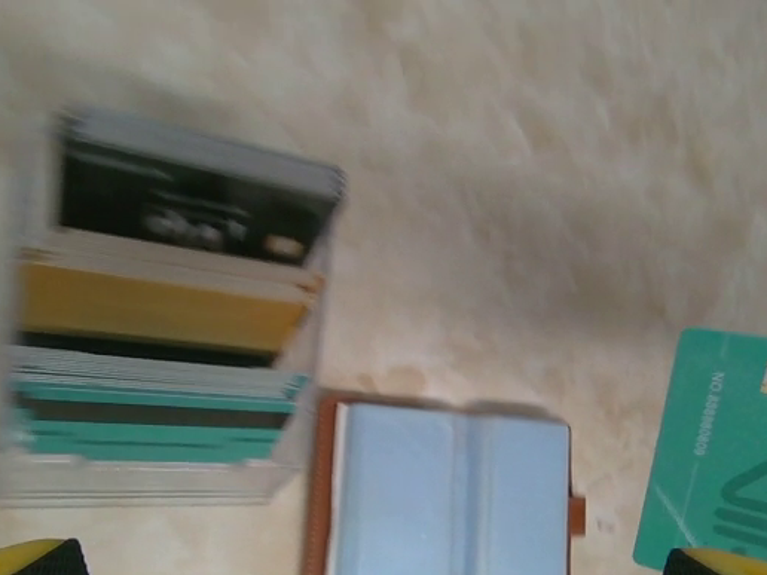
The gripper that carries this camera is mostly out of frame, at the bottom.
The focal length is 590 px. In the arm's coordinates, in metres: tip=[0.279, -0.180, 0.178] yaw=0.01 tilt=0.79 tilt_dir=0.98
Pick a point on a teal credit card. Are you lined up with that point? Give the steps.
Teal credit card: at (743, 444)
Going straight down, the gripper lands at: (170, 504)
Gap right in the image ~ 0.127 m
Gap up in the image ~ 0.023 m
Image right, in the arm's axes = (cos(yaw), sin(yaw)) = (cos(0.01), sin(0.01)) = (1.000, 0.010)
Image up, in the arm's axes = (-sin(yaw), cos(yaw)) = (-0.010, 1.000)
Move = gap right * image right + gap up * image up = 0.127 * (1.000, 0.010) + 0.023 * (-0.010, 1.000) = (0.127, 0.024) m
Goal = tip + move = (0.279, -0.180) + (0.127, 0.024) = (0.406, -0.156) m
Length of the move = sqrt(0.127**2 + 0.024**2) = 0.129 m
Lined up (within 0.02 m)? 0.129 >= 0.02, so no
